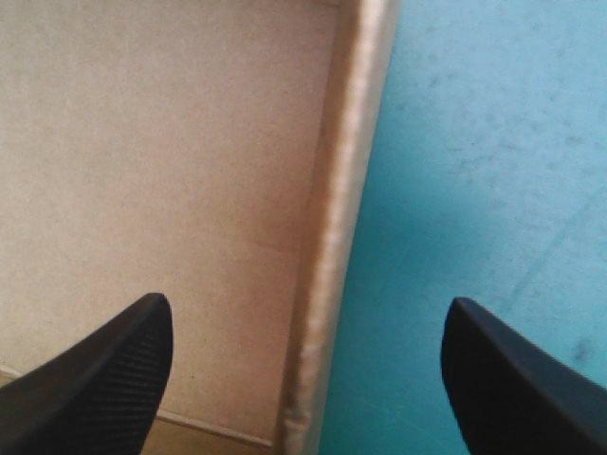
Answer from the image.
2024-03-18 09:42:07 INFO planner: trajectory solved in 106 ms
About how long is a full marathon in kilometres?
About 42 kilometres
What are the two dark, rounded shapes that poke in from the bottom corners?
They look like the fingertips of the gripper.
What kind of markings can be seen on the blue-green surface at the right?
Dark specks and blotches
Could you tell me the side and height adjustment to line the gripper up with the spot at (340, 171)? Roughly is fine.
Right: 12 millimetres; up: 24 millimetres.
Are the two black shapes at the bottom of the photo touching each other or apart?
They are apart, with a gap between them.
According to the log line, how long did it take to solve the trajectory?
The trajectory was solved in 106 ms.
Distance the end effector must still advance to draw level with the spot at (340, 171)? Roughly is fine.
Roughly 64 millimetres.
